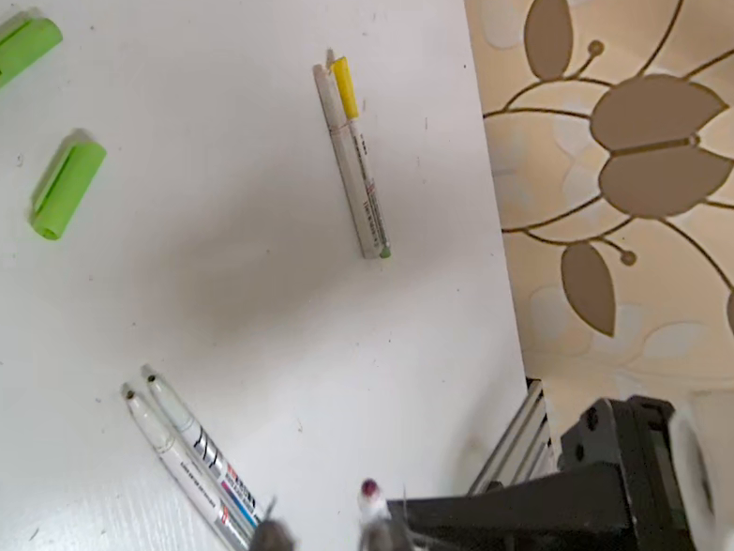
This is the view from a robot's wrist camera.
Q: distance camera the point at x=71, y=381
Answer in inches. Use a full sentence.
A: Relative to the camera, the point at x=71, y=381 sits at a depth of 9.7 in.
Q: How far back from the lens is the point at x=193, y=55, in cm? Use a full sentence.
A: The depth of the point at x=193, y=55 is 31.2 cm.
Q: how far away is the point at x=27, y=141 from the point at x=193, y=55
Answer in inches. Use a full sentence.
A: distance from the point at x=193, y=55 to the point at x=27, y=141 is roughly 4.2 in
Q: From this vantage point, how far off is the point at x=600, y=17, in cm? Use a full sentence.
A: The distance from the camera to the point at x=600, y=17 is 68.8 cm.
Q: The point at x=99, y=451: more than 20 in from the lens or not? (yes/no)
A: No
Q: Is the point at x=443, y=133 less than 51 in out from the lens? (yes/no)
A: Yes
